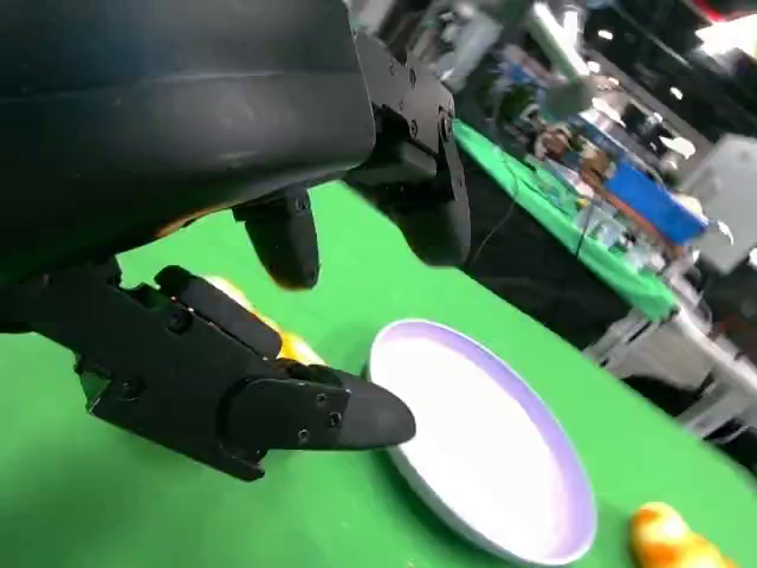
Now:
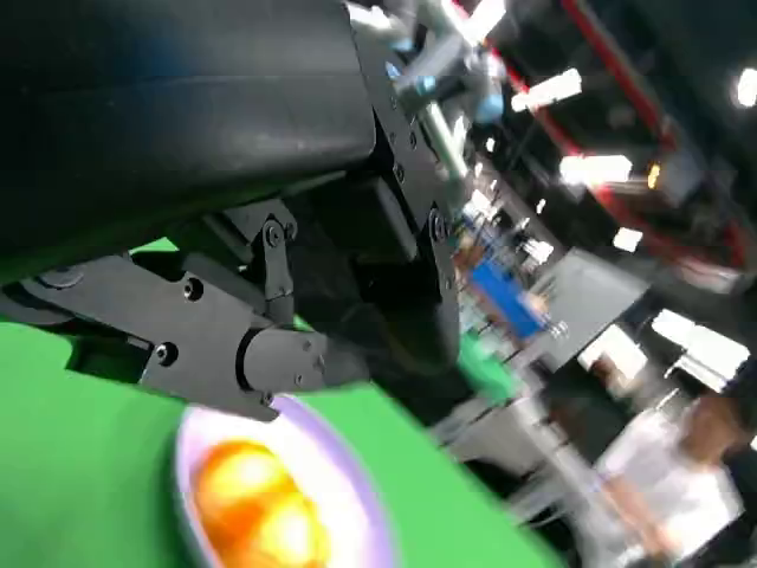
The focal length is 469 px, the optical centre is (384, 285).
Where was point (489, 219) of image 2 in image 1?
[616, 120]
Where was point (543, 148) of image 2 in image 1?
[675, 23]
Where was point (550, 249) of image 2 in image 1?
[695, 140]
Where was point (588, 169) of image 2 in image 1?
[739, 32]
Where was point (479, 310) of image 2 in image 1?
[618, 222]
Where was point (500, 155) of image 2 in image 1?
[619, 44]
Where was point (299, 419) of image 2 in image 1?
[465, 351]
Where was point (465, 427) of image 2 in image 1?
[622, 346]
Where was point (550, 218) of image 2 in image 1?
[691, 104]
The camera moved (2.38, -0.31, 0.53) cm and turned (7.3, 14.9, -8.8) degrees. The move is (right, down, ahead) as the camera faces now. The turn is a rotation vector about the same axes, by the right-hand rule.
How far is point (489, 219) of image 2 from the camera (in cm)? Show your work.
Same point in image 1: (616, 120)
Lens distortion: small
Without the rotation = (616, 120) rotated by (-7.3, -14.9, 8.8) degrees = (490, 220)
Parallax in x = 490 - 489 = 1 px, too small to triangulate
Depth by eye ≈ 597.9 cm
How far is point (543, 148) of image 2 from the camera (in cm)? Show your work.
Same point in image 1: (675, 23)
Lens distortion: small
Without the rotation = (675, 23) rotated by (-7.3, -14.9, 8.8) degrees = (542, 152)
Parallax in y = 152 - 148 = 4 px, too small to triangulate
Depth by eye ≈ 581.8 cm
